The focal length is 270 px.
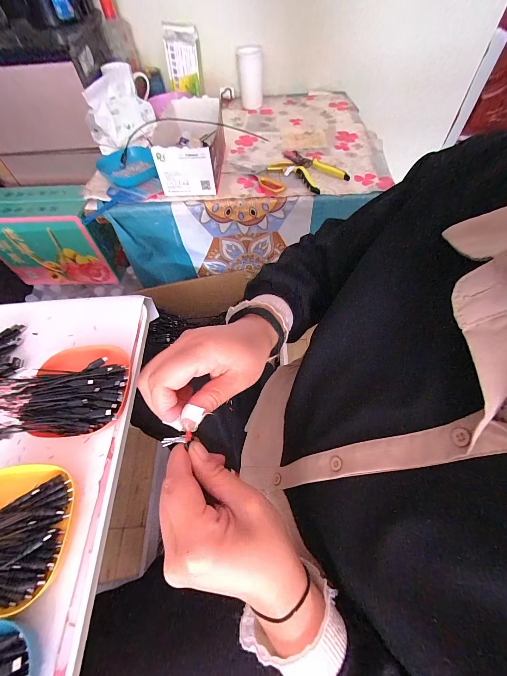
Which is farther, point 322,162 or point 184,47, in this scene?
point 184,47

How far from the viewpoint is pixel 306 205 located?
0.65 meters

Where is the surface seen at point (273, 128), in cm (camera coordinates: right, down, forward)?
(5.8, -58.4, 83.1)

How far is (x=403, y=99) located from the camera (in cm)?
116.6

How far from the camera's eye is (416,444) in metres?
0.19

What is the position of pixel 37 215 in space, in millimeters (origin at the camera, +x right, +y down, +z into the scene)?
(-560, -305, 750)

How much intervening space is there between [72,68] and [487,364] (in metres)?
0.95

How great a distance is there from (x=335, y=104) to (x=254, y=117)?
10.65 inches

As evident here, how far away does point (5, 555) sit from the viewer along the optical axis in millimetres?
274

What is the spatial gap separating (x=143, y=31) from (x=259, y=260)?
70.1cm

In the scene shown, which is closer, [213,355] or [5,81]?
[213,355]

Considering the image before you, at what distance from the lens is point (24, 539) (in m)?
0.28

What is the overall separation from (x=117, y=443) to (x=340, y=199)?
65.7cm

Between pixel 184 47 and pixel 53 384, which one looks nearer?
pixel 53 384

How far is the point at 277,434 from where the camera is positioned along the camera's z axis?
31.7cm

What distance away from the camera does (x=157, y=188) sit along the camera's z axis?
2.218 feet

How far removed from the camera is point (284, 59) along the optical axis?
886 mm

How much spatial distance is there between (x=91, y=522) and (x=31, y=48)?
1.07 m

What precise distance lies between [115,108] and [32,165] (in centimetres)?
31.6

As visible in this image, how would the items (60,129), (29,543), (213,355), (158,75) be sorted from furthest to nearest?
(158,75), (60,129), (29,543), (213,355)

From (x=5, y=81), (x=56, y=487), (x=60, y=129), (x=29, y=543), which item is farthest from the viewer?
(x=60, y=129)

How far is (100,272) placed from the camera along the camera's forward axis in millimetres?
907

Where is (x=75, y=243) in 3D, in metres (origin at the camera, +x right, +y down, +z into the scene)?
(-0.506, -0.259, 0.816)
